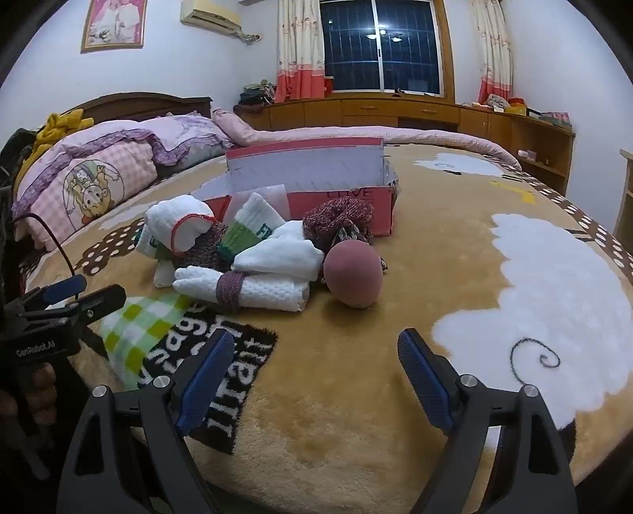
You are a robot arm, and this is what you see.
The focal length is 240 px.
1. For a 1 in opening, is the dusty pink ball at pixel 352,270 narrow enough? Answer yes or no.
No.
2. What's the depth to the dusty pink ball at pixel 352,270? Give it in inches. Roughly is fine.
About 6 in.
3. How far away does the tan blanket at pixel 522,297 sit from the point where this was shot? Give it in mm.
About 145 mm.
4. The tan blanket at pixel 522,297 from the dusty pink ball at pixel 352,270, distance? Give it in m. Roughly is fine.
About 0.15 m.
